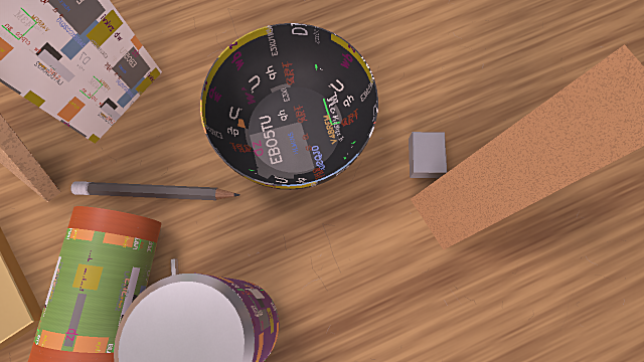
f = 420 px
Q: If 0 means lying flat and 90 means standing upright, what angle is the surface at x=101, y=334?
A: roughly 42 degrees
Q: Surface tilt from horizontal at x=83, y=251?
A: roughly 4 degrees
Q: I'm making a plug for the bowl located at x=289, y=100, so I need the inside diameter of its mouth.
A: roughly 0.125 m
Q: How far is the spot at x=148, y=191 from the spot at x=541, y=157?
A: roughly 0.279 m
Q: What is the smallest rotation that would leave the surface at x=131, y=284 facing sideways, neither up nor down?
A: roughly 25 degrees
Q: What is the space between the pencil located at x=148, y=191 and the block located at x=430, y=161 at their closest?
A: roughly 0.137 m
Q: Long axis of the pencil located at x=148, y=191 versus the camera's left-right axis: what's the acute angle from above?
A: roughly 3 degrees
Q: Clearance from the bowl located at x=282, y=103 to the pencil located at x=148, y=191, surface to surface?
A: roughly 0.022 m
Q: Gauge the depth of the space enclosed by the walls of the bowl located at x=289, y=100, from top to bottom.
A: roughly 0.053 m
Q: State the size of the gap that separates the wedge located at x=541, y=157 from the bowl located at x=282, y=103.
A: roughly 0.059 m
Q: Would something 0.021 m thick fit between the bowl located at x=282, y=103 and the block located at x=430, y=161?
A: yep
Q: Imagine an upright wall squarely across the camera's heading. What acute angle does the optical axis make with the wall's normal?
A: roughly 75 degrees
